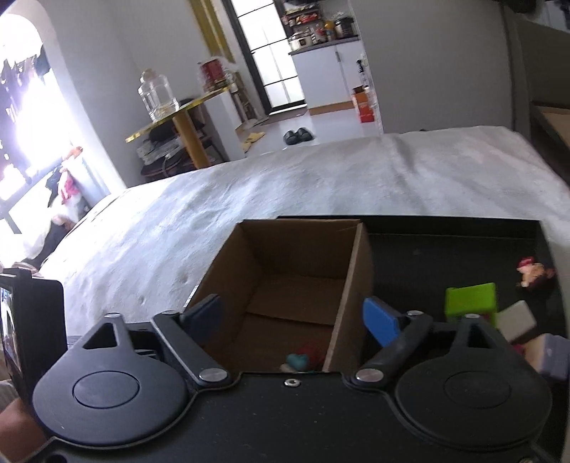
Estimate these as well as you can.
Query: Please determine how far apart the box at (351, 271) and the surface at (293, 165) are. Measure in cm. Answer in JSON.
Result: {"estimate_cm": 48.8}
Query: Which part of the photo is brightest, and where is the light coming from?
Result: The left side is brightest, with strong light coming in through a window there.
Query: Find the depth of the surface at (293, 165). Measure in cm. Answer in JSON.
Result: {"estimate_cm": 64.9}
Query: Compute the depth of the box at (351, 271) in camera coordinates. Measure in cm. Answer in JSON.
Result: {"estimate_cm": 20.6}
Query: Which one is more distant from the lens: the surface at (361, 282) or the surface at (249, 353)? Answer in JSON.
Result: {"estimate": "surface at (249, 353)"}
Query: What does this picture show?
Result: A black gripper is held over a cloth-covered table with an open brown bin and a black tray of small colourful objects, in a room with a bright window and a kitchen area behind.
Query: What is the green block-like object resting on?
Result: It is resting on a black tray or mat.
